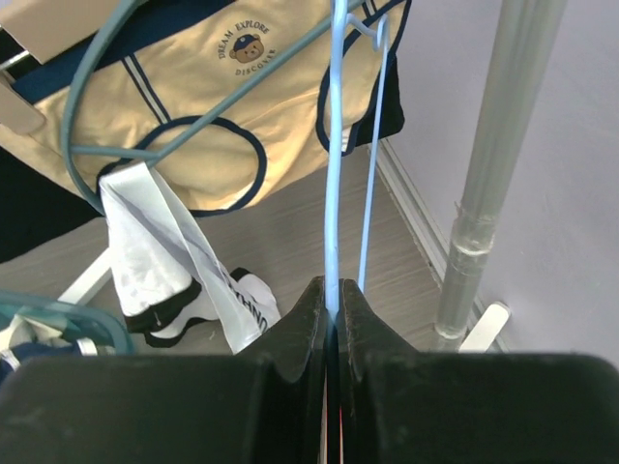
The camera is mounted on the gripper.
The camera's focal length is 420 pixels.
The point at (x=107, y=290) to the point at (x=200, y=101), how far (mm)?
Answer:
About 478 mm
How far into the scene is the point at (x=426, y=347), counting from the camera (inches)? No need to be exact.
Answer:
About 22 in
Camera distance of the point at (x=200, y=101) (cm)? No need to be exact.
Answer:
About 27 cm
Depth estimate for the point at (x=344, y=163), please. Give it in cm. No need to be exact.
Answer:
About 73 cm
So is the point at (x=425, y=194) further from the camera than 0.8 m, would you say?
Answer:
No
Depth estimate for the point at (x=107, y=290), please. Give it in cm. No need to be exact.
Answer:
About 65 cm
